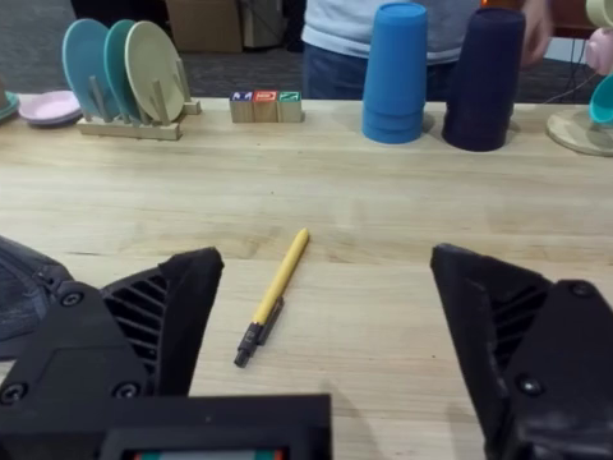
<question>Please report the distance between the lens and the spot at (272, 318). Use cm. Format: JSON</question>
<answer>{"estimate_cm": 35.2}</answer>
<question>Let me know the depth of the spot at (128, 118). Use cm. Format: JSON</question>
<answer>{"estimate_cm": 55.5}</answer>
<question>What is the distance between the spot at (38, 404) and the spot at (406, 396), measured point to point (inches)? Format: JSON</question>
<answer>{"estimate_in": 9.6}</answer>
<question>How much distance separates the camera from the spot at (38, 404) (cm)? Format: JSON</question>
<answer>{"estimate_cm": 10.8}</answer>
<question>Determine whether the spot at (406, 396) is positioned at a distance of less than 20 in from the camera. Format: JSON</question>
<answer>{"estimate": true}</answer>
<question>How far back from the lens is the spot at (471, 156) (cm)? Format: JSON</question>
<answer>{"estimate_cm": 52.2}</answer>
